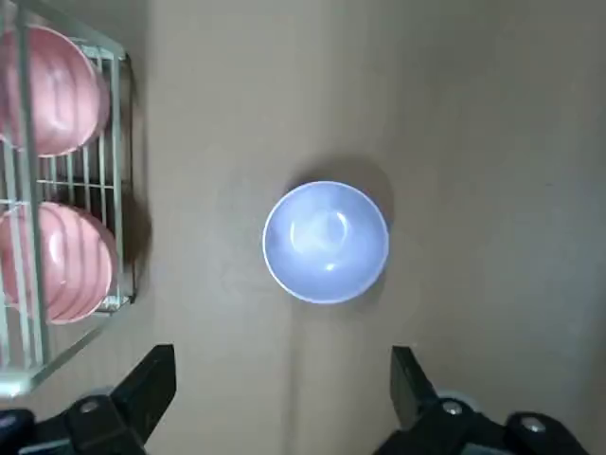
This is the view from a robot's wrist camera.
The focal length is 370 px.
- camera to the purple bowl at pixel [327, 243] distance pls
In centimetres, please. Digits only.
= 44
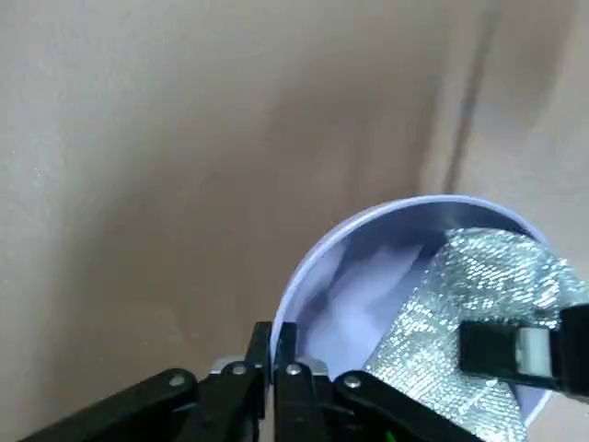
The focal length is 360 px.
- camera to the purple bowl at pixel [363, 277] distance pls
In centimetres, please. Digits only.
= 18
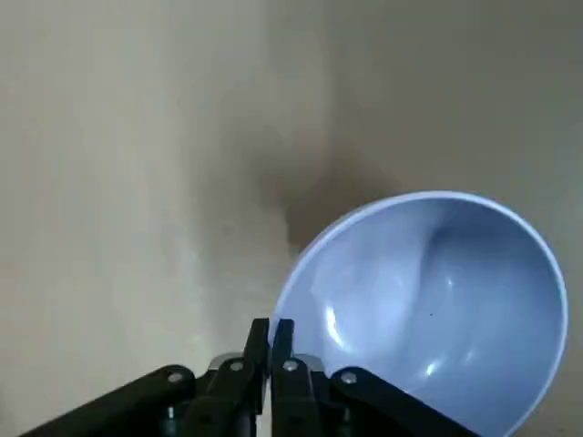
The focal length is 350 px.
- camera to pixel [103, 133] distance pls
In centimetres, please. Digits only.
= 19
